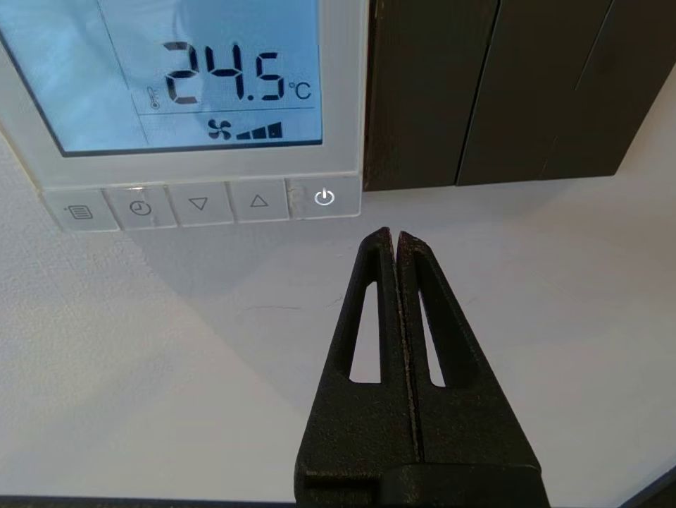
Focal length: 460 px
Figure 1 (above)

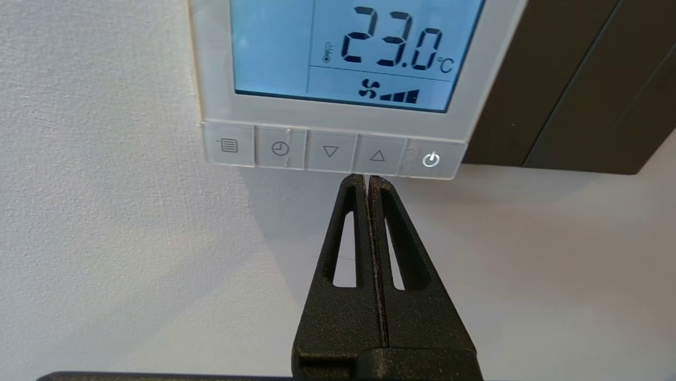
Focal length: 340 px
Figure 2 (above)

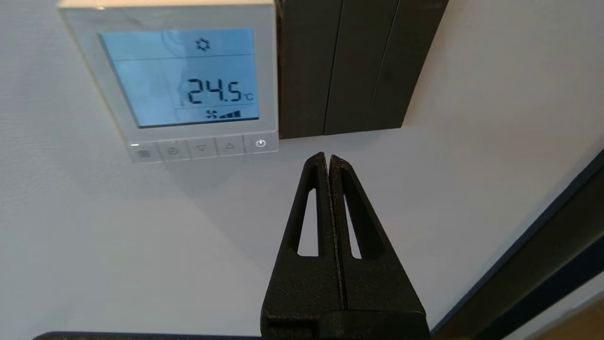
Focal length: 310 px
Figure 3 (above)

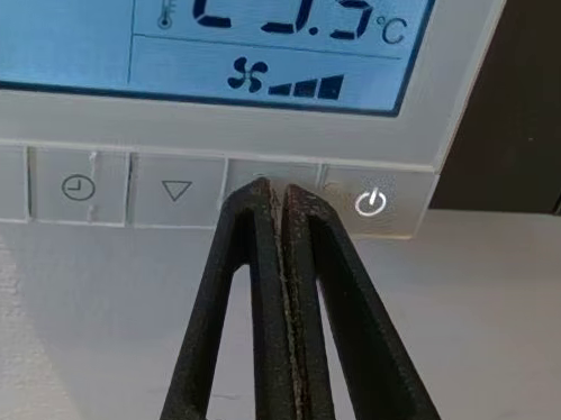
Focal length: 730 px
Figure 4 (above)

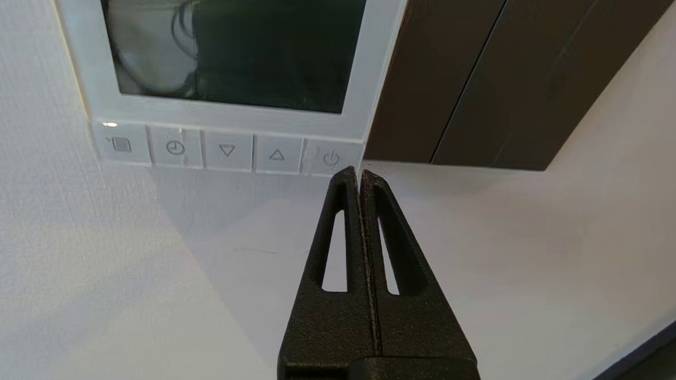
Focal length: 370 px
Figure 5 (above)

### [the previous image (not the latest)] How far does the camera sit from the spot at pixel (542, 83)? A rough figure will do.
approximately 13 cm

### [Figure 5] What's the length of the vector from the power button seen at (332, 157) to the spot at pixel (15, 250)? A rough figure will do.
approximately 14 cm

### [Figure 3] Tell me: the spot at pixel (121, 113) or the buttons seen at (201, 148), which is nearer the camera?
the spot at pixel (121, 113)

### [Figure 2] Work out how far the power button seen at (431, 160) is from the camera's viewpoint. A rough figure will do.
approximately 12 cm

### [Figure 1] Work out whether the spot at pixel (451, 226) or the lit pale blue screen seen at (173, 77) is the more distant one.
the spot at pixel (451, 226)

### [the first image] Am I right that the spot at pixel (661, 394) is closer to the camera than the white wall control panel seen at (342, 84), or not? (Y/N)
N

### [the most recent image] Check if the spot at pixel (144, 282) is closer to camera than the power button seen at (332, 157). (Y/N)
N

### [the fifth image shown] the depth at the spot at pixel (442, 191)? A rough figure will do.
approximately 16 cm

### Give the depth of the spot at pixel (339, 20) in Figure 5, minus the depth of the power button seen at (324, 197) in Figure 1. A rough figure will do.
-3 cm

